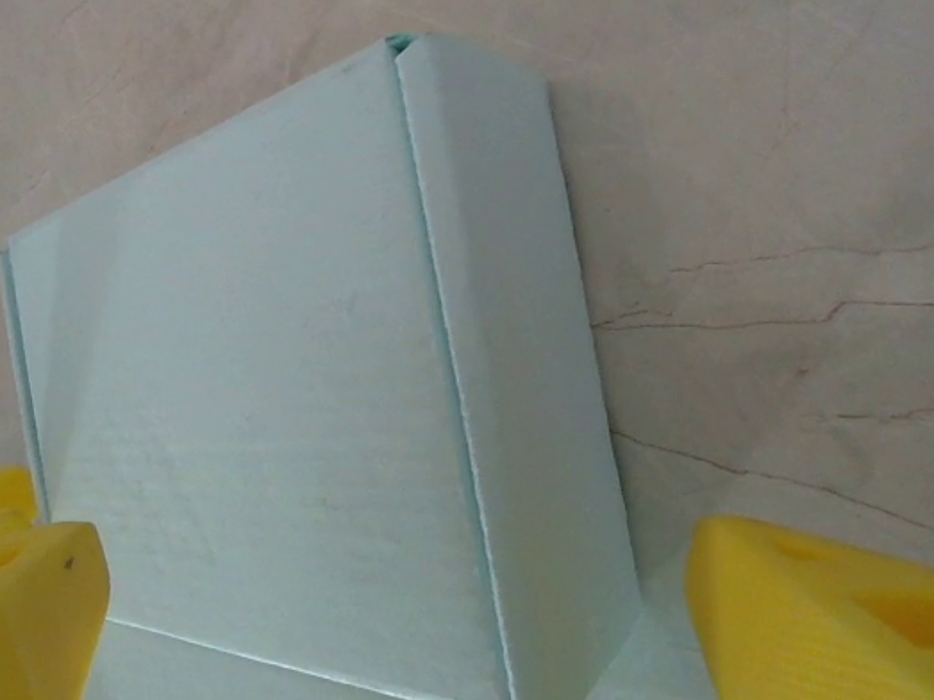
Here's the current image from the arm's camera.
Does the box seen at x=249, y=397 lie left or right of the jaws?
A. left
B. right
A. left
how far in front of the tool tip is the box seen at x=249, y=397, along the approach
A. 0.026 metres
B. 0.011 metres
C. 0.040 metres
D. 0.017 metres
C. 0.040 metres
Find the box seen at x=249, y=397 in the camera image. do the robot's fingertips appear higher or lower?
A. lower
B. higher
A. lower
